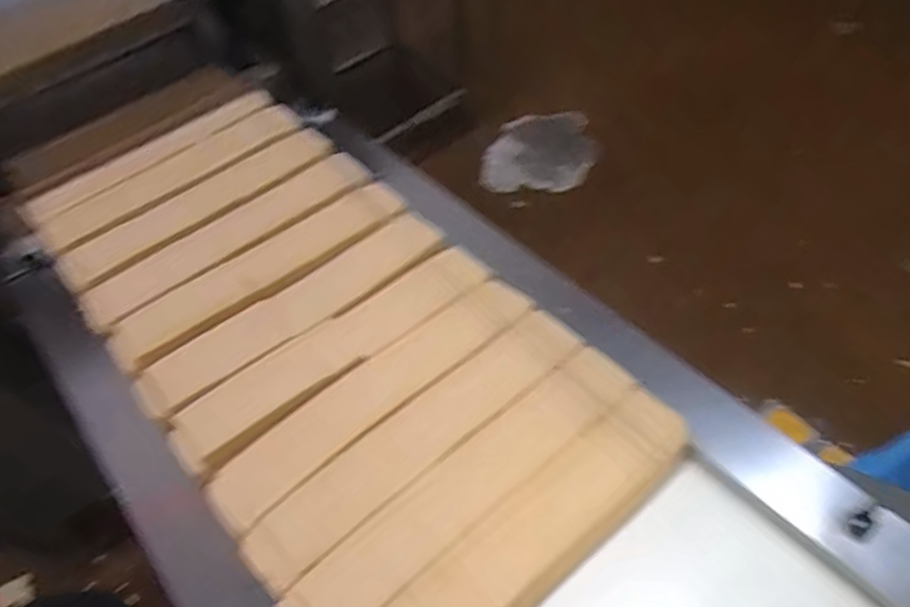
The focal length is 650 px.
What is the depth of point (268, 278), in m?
0.811
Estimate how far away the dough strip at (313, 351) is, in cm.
74.3
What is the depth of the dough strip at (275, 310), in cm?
78.5
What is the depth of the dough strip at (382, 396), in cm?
70.2
